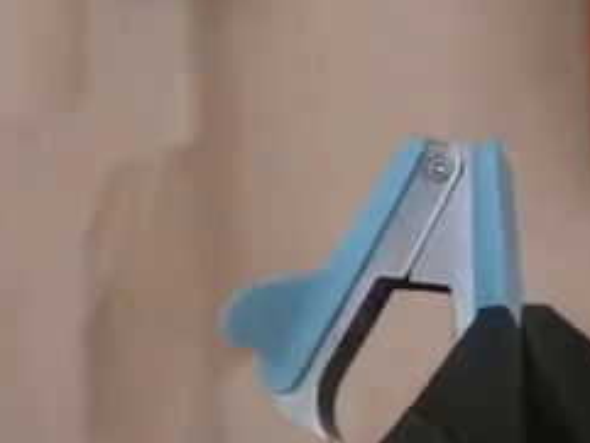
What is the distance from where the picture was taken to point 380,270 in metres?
0.14

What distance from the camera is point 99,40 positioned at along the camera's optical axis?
1.042 ft

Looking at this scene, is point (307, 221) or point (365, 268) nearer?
point (365, 268)

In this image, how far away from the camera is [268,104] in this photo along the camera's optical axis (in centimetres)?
27.2

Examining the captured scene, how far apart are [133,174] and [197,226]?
35mm

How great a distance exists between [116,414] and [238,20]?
139 mm

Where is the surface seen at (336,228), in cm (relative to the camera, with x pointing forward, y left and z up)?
(24.6, -1.4, -0.2)

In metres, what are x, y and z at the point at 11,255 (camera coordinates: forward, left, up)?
(0.306, 0.098, -0.012)

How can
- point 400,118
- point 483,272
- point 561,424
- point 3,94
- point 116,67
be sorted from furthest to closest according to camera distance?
point 3,94 > point 116,67 > point 400,118 > point 483,272 > point 561,424

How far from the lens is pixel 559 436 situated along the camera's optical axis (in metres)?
0.07

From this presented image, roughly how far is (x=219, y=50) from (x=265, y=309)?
16.2 cm

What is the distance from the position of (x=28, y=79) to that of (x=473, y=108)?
0.596 feet

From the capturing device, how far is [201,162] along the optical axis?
0.28 m

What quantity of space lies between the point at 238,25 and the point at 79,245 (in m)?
0.09

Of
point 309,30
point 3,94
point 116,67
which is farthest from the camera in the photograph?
point 3,94

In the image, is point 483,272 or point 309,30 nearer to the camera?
point 483,272

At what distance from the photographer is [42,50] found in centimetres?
33.0

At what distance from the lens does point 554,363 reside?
3.25 inches

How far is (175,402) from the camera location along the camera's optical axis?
0.841 ft

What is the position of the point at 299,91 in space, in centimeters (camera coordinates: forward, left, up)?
(26.8, -0.3, 4.3)

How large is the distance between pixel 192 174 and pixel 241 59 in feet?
0.14

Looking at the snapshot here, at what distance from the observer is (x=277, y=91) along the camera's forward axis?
0.27 m

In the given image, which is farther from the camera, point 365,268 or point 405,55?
point 405,55
